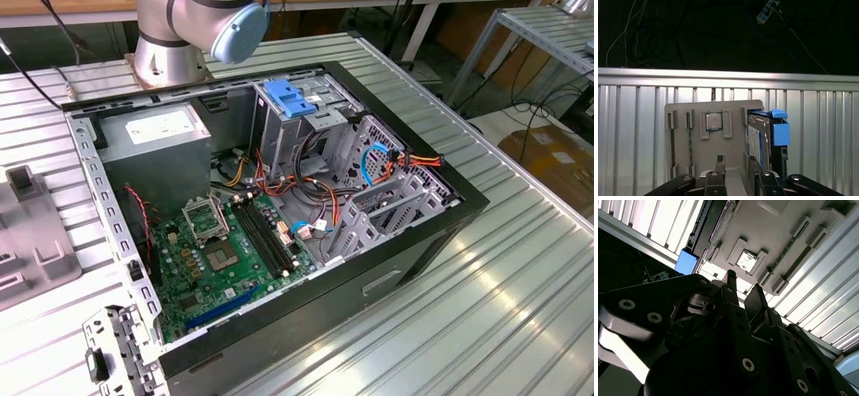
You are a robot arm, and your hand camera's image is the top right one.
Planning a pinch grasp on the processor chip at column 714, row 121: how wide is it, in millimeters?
Just about 32 millimeters.
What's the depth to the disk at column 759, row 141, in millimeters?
Estimated at 238 millimeters.
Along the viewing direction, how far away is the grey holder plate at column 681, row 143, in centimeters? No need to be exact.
Around 33 centimeters.
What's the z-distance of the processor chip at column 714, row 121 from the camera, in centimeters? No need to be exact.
Its depth is about 33 centimeters.
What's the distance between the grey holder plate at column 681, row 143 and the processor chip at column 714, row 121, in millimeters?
roughly 82 millimeters
